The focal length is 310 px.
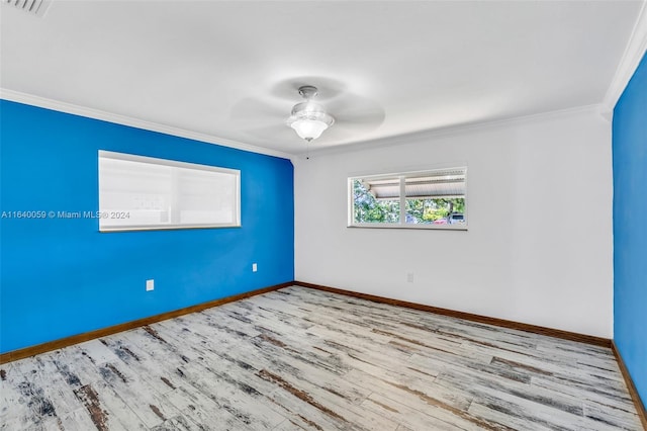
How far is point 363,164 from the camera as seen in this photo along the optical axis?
4.54 meters

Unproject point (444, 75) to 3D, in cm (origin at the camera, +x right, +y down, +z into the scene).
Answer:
(89, -103, 225)

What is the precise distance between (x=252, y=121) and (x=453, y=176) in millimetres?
2509

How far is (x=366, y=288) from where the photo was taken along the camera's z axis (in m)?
4.51

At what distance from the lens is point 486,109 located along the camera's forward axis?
2969 millimetres

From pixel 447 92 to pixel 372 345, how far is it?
2362 millimetres

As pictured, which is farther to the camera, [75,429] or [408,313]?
[408,313]

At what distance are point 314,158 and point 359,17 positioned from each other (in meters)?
3.52

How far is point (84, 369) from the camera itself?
2.46 meters

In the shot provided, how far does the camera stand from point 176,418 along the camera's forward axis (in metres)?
1.89

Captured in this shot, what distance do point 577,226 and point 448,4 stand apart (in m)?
2.63

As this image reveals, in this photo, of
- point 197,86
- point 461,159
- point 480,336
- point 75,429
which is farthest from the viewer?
point 461,159

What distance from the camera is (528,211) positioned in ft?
10.6

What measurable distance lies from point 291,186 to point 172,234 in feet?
7.14

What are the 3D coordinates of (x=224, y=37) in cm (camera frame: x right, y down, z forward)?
(-58, -104, 179)

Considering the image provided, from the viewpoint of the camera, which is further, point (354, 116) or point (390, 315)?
point (390, 315)

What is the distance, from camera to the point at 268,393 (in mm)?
2146

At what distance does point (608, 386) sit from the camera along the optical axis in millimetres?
2186

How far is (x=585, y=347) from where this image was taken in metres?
2.83

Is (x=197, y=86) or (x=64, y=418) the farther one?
(x=197, y=86)

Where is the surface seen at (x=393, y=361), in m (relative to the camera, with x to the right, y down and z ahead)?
(0.59, 1.23, 2.59)

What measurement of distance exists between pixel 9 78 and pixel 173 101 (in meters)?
1.11

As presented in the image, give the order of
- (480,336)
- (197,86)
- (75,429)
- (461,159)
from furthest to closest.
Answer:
(461,159), (480,336), (197,86), (75,429)
